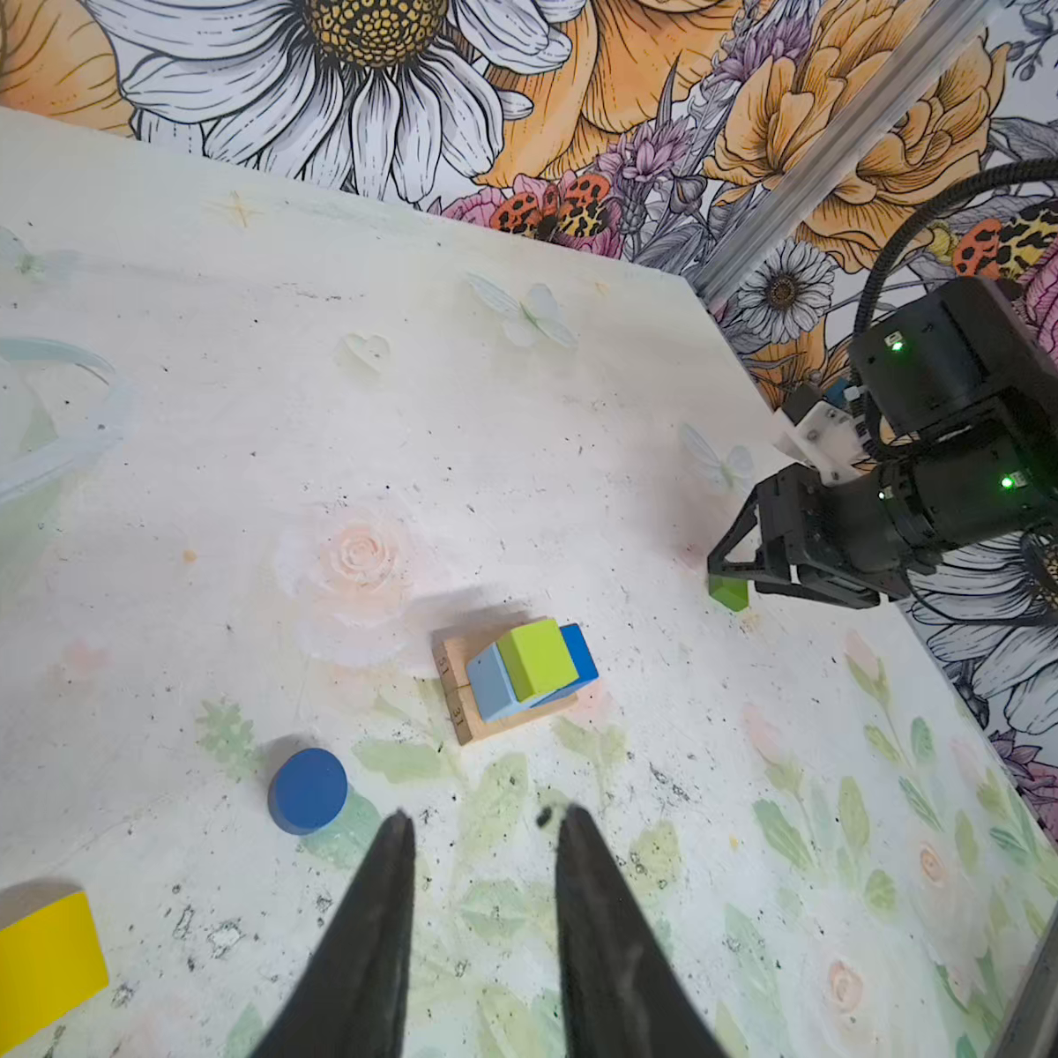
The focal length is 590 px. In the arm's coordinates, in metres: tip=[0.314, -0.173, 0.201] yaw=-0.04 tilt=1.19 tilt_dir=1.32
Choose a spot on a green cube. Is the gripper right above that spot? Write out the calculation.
Green cube: at (531, 648)
Where the gripper would land: (251, 949)
Gap right in the picture ~ 0.092 m
Gap up in the picture ~ 0.109 m
Picture right, in the arm's axes = (cos(yaw), sin(yaw)) = (cos(-0.04), sin(-0.04)) = (0.999, -0.040)
Picture up, in the arm's axes = (-sin(yaw), cos(yaw)) = (0.040, 0.999)
Move = gap right * picture right + gap up * picture up = 0.092 * (0.999, -0.040) + 0.109 * (0.040, 0.999) = (0.096, 0.105) m
Target = tip + move = (0.314, -0.173) + (0.096, 0.105) = (0.410, -0.068) m
Length of the move = sqrt(0.096**2 + 0.105**2) = 0.142 m
Lined up (within 0.02 m)? 0.142 >= 0.02, so no
